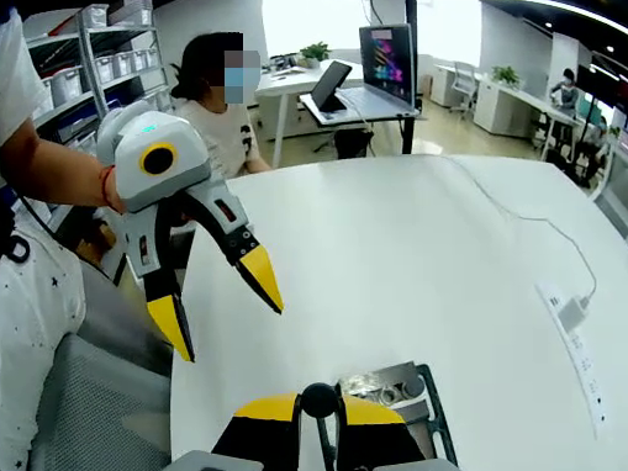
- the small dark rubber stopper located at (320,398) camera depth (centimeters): 10.2
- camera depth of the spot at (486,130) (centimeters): 285.7
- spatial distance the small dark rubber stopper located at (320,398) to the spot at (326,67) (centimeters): 300.5
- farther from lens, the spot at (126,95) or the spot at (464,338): spot at (126,95)
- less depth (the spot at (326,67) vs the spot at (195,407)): spot at (195,407)
